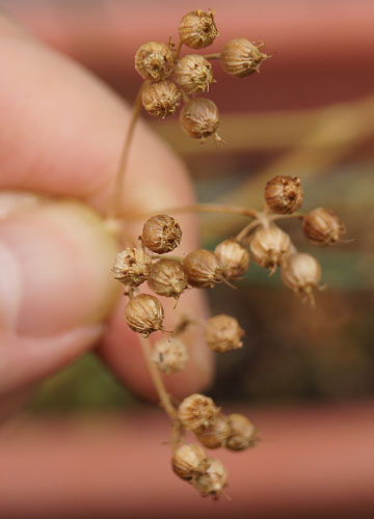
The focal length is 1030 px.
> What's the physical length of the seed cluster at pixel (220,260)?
4 cm
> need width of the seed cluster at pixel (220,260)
2 cm
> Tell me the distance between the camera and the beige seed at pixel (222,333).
10 cm
